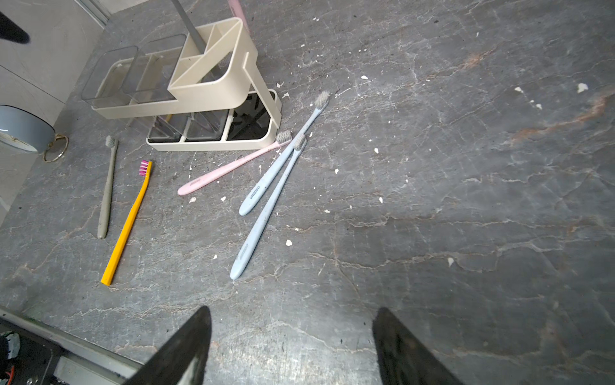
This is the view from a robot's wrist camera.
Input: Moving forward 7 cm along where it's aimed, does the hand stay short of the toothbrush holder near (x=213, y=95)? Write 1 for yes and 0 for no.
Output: 1
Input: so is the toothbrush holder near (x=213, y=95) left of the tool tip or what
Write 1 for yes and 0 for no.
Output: 1
